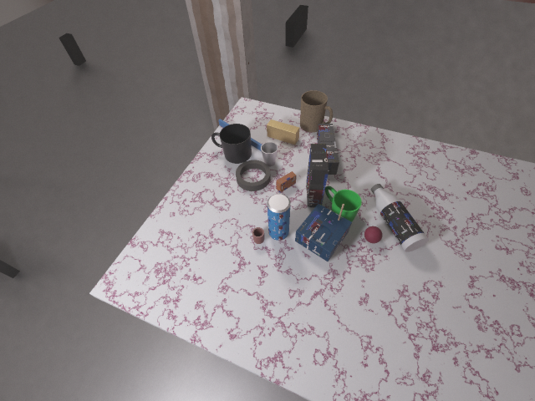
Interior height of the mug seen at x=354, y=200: 6 centimeters
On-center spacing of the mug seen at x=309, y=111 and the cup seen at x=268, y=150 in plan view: 23 centimeters
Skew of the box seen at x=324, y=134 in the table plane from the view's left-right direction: 89°
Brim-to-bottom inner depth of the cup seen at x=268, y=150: 6 centimeters
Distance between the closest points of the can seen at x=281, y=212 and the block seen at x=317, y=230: 2 centimeters
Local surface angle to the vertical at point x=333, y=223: 90°
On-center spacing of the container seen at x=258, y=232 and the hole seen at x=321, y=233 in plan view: 15 centimeters
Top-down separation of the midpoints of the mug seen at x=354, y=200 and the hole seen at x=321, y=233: 11 centimeters
